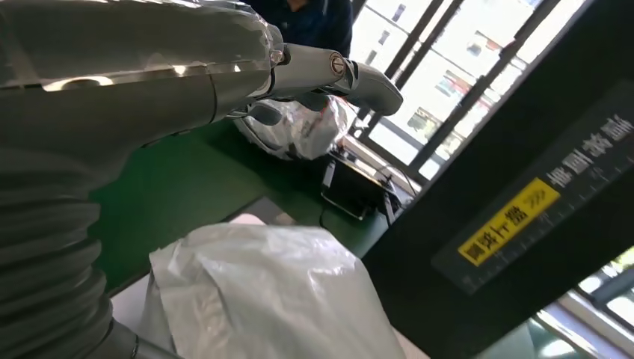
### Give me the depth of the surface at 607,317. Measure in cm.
287.3

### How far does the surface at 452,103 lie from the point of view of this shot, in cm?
284.0

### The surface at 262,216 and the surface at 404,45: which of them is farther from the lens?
surface at 404,45

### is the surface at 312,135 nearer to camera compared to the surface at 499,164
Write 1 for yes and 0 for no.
0

